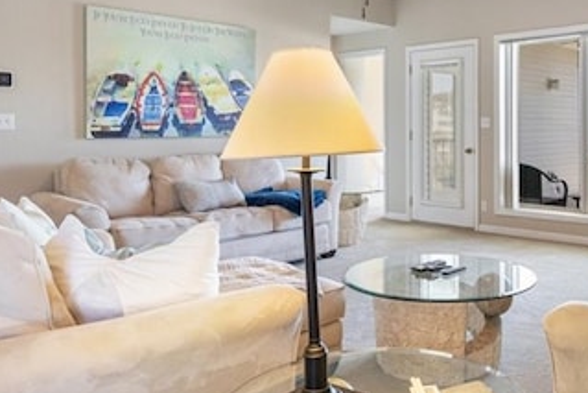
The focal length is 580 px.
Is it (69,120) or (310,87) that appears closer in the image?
(310,87)

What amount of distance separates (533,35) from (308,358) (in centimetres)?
499

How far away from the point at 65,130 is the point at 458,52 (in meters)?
3.86

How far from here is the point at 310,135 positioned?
120cm

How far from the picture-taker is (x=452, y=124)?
625 cm

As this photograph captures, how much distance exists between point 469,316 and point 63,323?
1.57 meters

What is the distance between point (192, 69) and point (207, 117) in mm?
434

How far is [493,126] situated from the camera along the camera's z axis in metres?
5.79

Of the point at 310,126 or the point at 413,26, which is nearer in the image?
the point at 310,126

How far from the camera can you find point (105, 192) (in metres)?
4.43

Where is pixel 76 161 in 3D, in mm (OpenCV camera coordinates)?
(-1503, -275, 4486)

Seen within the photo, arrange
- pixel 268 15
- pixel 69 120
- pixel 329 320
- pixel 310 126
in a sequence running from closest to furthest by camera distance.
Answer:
pixel 310 126 < pixel 329 320 < pixel 69 120 < pixel 268 15

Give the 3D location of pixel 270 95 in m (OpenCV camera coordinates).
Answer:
(-0.05, -0.22, 1.25)

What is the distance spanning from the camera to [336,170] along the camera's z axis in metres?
7.99

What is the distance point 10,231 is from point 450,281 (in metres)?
1.70

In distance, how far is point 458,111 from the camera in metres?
6.15

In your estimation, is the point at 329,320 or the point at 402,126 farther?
the point at 402,126

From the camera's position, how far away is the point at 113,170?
14.8ft

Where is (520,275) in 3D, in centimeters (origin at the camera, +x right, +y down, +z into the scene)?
(105, 37, 257)

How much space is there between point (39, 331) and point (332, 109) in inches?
34.6

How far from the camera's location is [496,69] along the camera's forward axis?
18.5ft

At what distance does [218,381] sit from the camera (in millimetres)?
1644

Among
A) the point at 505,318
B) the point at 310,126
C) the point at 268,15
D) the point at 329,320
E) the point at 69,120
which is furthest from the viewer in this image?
the point at 268,15
